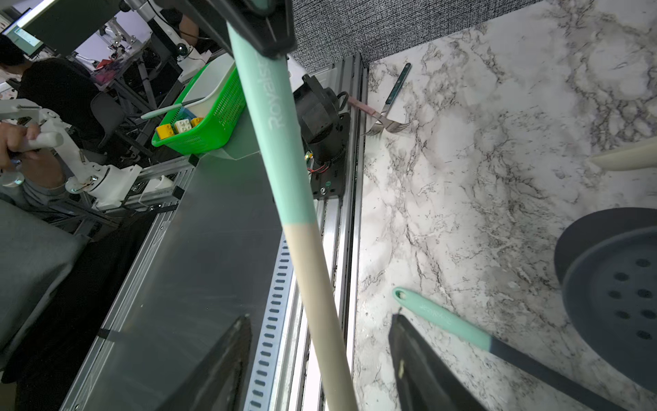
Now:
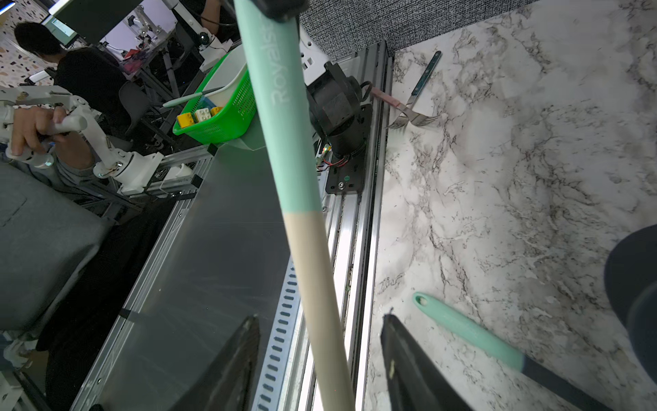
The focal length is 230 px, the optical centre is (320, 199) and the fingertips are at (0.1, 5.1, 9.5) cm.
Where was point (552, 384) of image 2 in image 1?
[516, 359]
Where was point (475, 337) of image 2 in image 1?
[449, 324]
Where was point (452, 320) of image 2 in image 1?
[429, 310]
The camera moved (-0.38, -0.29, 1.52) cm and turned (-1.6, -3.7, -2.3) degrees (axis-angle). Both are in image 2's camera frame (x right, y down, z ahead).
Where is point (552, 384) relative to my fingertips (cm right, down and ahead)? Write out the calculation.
Match in image 1: (516, 359)
Lens distortion: small
With the camera's turn undone = (516, 359) rotated by (1.6, 3.7, 2.3) degrees = (532, 367)
Disparity in x = 532 - 552 = -20 px
Pixels from centre = 532 - 320 = 212 px
Depth = (focal length * move right - pixels from centre * move ahead) / disparity = (230 * (-0.38) - 212 * 1.52) / (-20) = (-87.4 - 322.24) / (-20) = -409.64 / (-20) = 20.5 cm
Right of the camera ~ 20.7 cm
Down from the camera ~ 15.4 cm
From the fingertips = (right, down, depth) - fingertips = (20.7, 15.4, 20.5) - (0.1, 5.1, 9.5) = (20.6, 10.3, 11.0) cm
Between the fingers? no
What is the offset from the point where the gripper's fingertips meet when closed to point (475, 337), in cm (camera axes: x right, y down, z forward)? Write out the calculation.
Match in image 1: (449, 324)
Lens distortion: small
With the camera's turn undone = (449, 324) rotated by (1.6, 3.7, 2.3) degrees = (462, 326)
Disparity in x = 462 - 475 = -13 px
Pixels from centre = 462 - 320 = 142 px
Depth = (focal length * move right - pixels from centre * move ahead) / disparity = (230 * (-0.38) - 142 * 1.52) / (-13) = (-87.4 - 215.84) / (-13) = -303.24 / (-13) = 23.3 cm
Right of the camera ~ 15.7 cm
Down from the camera ~ 13.0 cm
From the fingertips = (right, down, depth) - fingertips = (15.7, 13.0, 23.3) - (0.1, 5.1, 9.5) = (15.6, 7.9, 13.8) cm
Between the fingers? no
